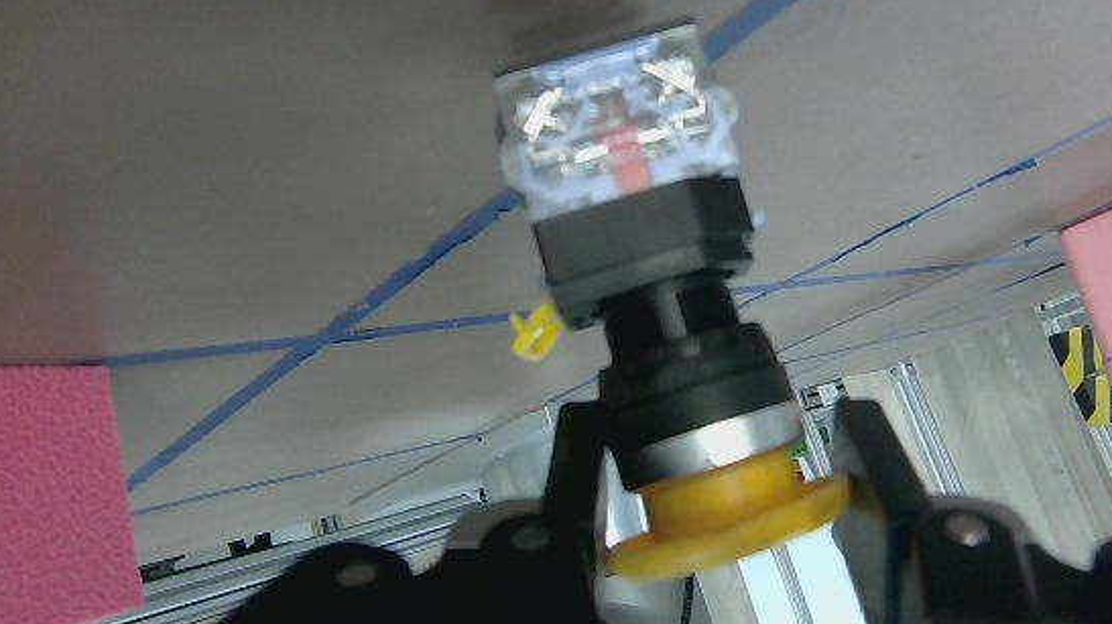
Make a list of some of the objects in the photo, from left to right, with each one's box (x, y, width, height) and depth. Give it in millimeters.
- small yellow plastic part: [510, 301, 55, 61]; 203 mm
- small yellow plastic part: [608, 447, 242, 132]; 136 mm

